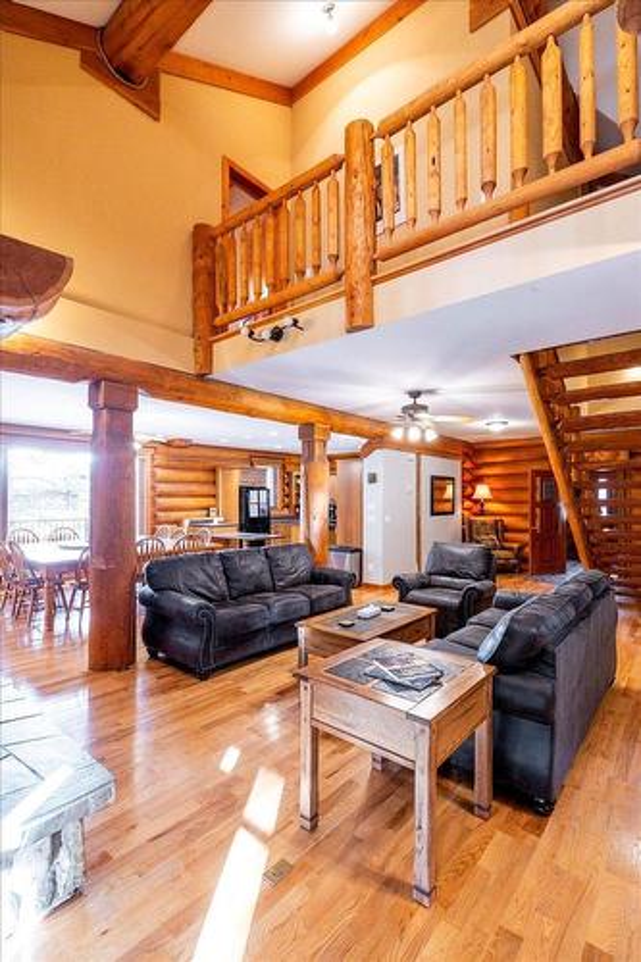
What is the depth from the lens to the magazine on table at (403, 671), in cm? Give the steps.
Edges: (372, 659), (439, 684)
Real size parallel to the image plane ≈ 30.7 cm
Size in pixels = √((439 − 372)² + (684 − 659)²) = 72 px
Focal length ≈ 490 px
Distance = focal length × real size ÷ size in pixels = 490 × 30.7 ÷ 72 = 208.9 cm
